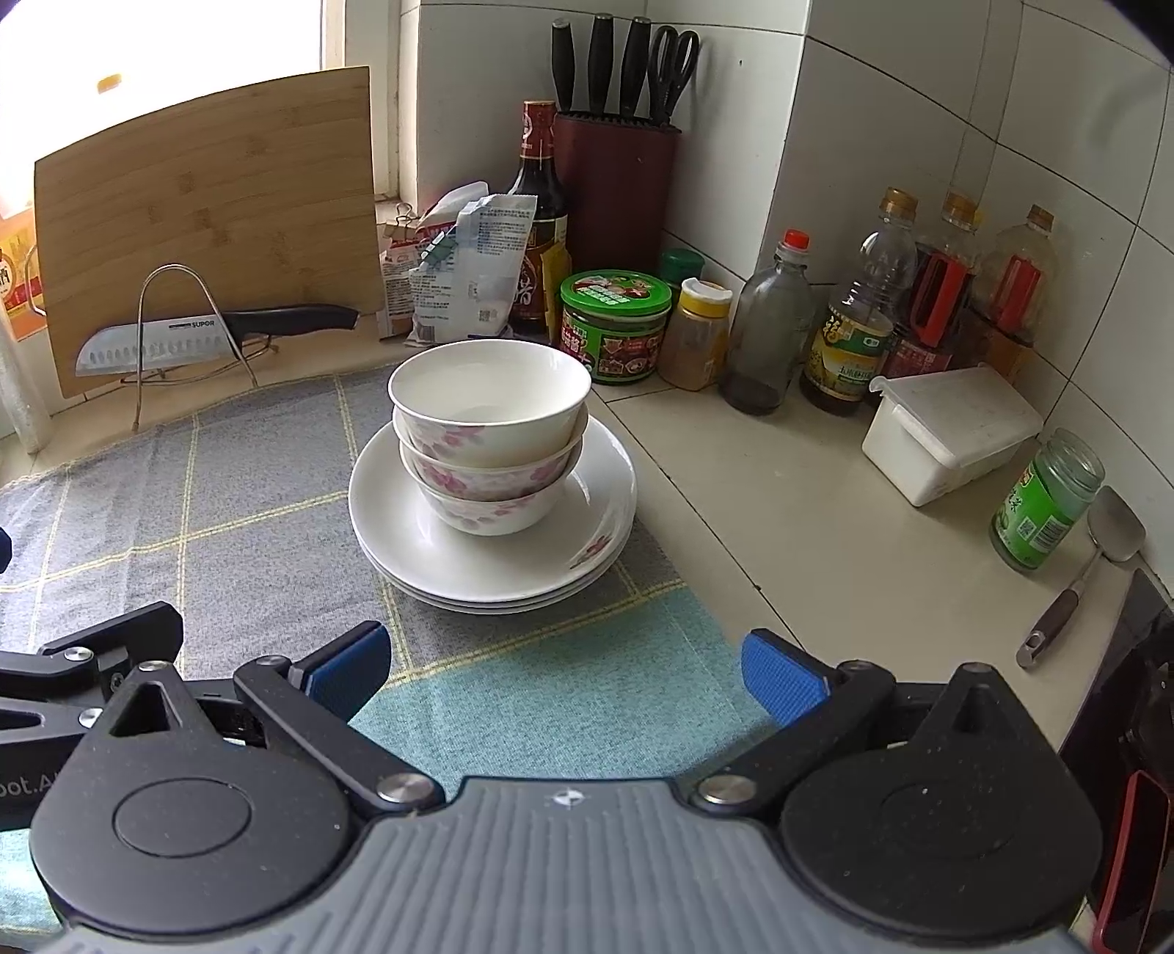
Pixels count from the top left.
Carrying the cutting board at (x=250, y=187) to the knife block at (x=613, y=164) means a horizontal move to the right in the frame.
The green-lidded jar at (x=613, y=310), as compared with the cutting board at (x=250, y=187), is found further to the right in the image.
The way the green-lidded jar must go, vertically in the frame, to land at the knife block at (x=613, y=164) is up.
